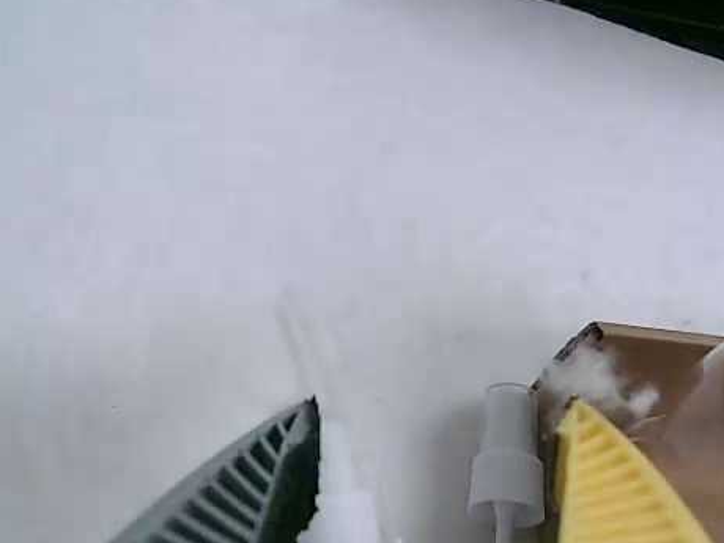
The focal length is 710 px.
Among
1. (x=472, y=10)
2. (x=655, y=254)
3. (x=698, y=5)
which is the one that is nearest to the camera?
(x=655, y=254)

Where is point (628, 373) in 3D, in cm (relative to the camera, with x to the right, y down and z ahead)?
(7.2, 2.8, 19.0)

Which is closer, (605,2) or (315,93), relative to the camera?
(315,93)

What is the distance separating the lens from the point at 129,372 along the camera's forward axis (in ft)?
0.711

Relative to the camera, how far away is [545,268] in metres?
0.275

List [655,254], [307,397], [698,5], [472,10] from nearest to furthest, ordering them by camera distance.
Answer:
[307,397]
[655,254]
[472,10]
[698,5]

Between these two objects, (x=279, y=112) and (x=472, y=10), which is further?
(x=472, y=10)

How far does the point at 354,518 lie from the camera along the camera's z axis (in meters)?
0.195

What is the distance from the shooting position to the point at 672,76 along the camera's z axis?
365mm

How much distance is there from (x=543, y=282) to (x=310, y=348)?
96 millimetres

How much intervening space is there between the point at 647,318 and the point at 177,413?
0.176 m

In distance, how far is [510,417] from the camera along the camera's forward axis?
8.29 inches

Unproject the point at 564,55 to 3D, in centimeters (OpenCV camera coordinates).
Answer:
(10.1, -10.7, 35.6)

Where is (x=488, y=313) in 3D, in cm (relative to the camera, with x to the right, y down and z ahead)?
(4.6, 1.5, 25.6)

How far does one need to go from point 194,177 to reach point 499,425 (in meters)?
0.142

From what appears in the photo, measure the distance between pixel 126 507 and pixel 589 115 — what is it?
0.259 m

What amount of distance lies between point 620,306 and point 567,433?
0.148 meters

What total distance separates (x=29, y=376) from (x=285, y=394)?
75 mm

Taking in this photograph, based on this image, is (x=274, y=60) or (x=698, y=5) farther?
(x=698, y=5)

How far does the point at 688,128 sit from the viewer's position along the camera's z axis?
1.125 feet

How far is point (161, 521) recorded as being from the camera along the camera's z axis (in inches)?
3.75

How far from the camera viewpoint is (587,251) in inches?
11.19

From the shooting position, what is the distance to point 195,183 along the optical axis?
0.264 metres
